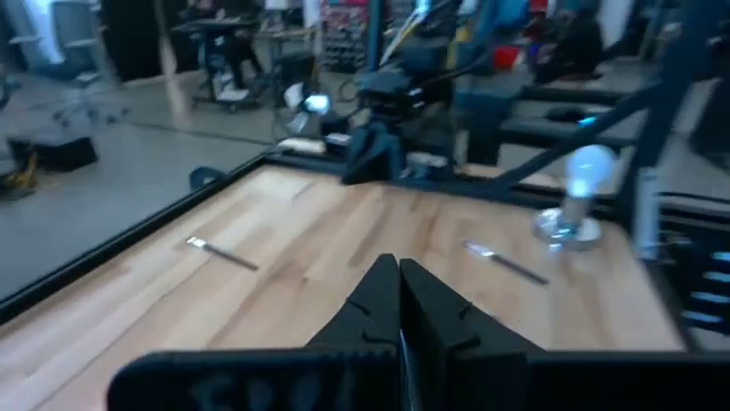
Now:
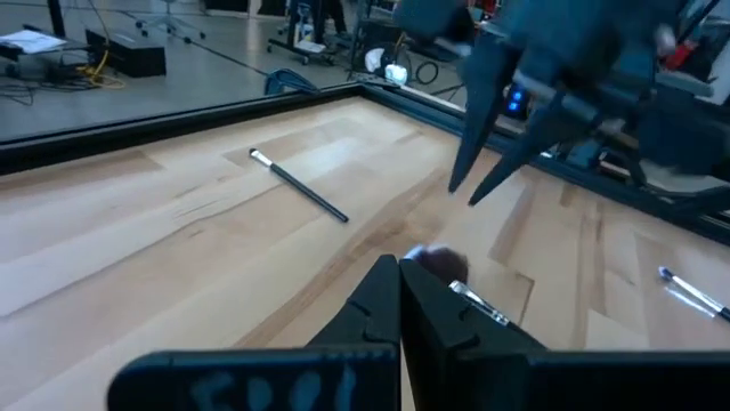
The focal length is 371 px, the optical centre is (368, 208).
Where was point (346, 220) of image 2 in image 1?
[256, 268]
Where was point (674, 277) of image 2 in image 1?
[468, 244]
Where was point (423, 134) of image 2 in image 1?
[314, 184]
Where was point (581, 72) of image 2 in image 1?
moved
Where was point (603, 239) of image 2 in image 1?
[434, 229]
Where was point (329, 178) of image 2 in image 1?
[245, 241]
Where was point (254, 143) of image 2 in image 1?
[190, 231]
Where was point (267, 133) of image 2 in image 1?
[198, 220]
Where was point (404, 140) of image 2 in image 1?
[299, 194]
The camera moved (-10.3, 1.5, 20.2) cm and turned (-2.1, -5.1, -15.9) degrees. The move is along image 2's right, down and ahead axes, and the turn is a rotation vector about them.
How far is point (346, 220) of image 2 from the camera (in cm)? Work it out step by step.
Same point in image 1: (256, 268)
Lens distortion: small
With the camera's turn undone = (256, 268) rotated by (2.1, 5.1, 15.9) degrees = (281, 226)
Shift in x = 281 - 346 = -65 px
Pixels from centre = 281 - 368 = -87 px
Depth = (focal length * move right - pixels from centre * move ahead) / shift = (371 * (-10.3) - (-87) * 20.2) / (-65) = (-3821.3 - (-1757.4)) / (-65) = -2063.9 / (-65) = 31.8 cm
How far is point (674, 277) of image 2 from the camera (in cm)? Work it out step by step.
Same point in image 1: (468, 244)
Lens distortion: small
With the camera's turn undone = (468, 244) rotated by (2.1, 5.1, 15.9) degrees = (491, 262)
Shift in x = 491 - 674 = -183 px
Pixels from centre = 491 - 368 = 123 px
Depth = (focal length * move right - pixels from centre * move ahead) / shift = (371 * (-10.3) - 123 * 20.2) / (-183) = (-3821.3 - 2484.6) / (-183) = -6305.9 / (-183) = 34.5 cm
